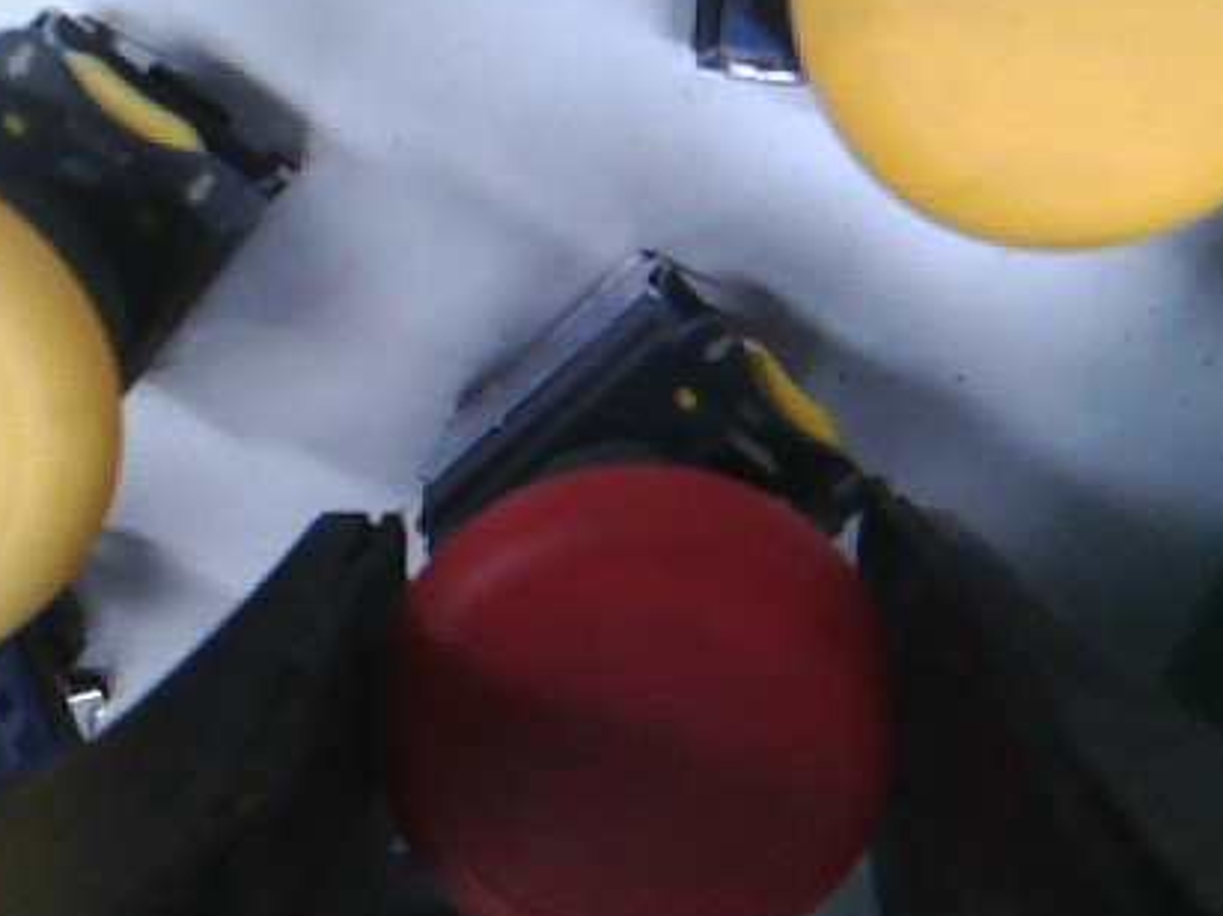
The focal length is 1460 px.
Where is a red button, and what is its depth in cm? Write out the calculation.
Pixel: (641, 670)
Edges: (388, 716), (888, 716)
Size in the image = 888 - 388 = 500 px
Real size ≈ 3.8 cm
Depth = focal length × real size / size in the image = 1460 × 3.8 / 500 = 11.1 cm
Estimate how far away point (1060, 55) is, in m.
0.096
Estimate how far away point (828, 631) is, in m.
0.110
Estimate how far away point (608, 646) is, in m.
0.107
